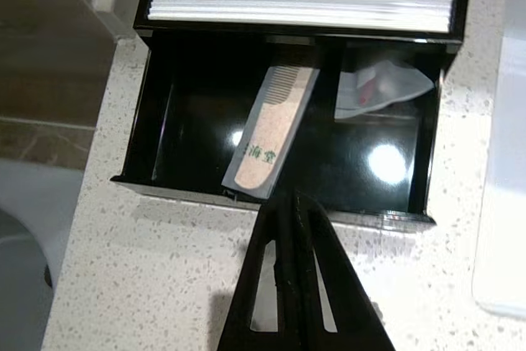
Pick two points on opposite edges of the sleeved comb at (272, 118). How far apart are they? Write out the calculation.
Actual size ≈ 4.0 cm
Edges: (250, 109), (298, 128)
Size in pixels = √((298 - 250)² + (128 - 109)²) = 52 px
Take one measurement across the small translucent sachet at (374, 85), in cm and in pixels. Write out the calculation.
Actual size ≈ 5.8 cm
Edges: (337, 97), (420, 71)
Size in pixels = √((420 - 337)² + (97 - 71)²) = 87 px
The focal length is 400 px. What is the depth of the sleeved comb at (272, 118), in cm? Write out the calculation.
Distance = focal length · actual size / size in pixels = 400 · 4.0 / 52 = 30.8 cm
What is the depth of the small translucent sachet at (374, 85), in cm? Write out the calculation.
Distance = focal length · actual size / size in pixels = 400 · 5.8 / 87 = 26.7 cm
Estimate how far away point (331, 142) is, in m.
0.30
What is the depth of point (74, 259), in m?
0.34
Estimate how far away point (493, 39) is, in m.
0.30
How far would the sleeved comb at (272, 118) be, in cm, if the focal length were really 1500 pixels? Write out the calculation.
Distance = focal length · actual size / size in pixels = 1500 · 4.0 / 52 = 115.4 cm
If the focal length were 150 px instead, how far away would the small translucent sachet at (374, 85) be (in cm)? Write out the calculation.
Distance = focal length · actual size / size in pixels = 150 · 5.8 / 87 = 10.0 cm
